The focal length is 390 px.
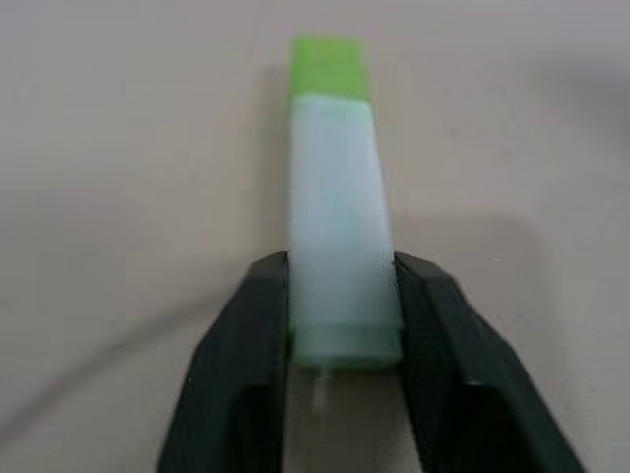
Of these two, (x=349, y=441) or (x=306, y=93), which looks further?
(x=306, y=93)

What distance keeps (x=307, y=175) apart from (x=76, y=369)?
0.232ft

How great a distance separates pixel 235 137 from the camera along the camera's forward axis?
0.11 m

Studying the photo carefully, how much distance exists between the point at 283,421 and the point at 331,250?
38mm

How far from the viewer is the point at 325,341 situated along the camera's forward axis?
0.08 meters

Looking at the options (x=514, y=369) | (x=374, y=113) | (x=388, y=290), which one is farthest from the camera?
(x=374, y=113)

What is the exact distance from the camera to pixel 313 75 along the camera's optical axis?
0.12 m

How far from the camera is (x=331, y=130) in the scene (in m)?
0.11

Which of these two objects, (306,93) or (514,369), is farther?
(306,93)

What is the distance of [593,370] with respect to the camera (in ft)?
0.31

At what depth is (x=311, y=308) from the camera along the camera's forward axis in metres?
0.08

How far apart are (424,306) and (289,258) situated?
1.33 inches

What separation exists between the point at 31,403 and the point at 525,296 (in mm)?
120

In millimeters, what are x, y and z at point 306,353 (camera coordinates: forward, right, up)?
(80, -2, -24)

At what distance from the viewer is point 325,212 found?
9.7 centimetres

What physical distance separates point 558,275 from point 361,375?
2.59 inches

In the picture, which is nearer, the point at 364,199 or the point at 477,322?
the point at 477,322

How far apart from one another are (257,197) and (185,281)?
2.8 cm

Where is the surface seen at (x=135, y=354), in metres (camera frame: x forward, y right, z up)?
(0.087, -0.040, -0.026)

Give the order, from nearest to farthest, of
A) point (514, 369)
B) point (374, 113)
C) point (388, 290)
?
point (514, 369) → point (388, 290) → point (374, 113)

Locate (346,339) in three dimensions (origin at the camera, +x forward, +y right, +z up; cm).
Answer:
(8.0, 0.6, -2.1)

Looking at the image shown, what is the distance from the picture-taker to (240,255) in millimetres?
97

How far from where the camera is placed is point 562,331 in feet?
0.33
